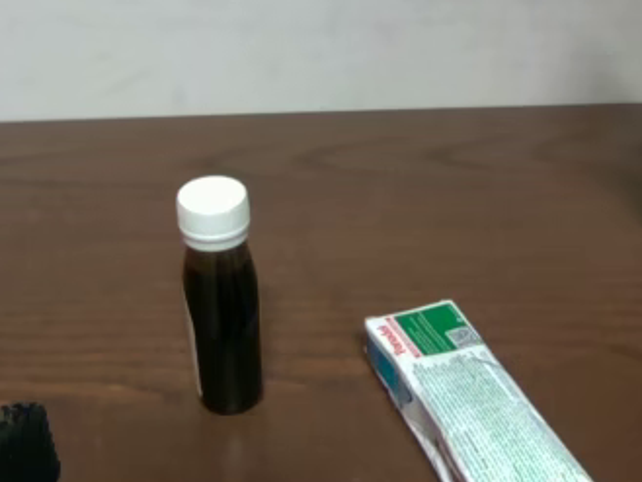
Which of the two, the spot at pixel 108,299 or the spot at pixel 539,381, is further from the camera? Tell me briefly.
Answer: The more distant is the spot at pixel 108,299.
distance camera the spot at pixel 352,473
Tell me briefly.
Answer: 11.2 inches from the camera.
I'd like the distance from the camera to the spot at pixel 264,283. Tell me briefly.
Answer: 15.6 inches.
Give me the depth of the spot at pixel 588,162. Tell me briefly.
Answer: Somewhere near 20.9 inches.
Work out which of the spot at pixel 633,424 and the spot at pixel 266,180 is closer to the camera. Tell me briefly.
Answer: the spot at pixel 633,424
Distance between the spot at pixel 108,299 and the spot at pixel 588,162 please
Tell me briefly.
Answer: It's about 15.6 inches.
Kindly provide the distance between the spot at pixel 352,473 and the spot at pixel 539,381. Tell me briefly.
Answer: Somewhere around 4.4 inches.
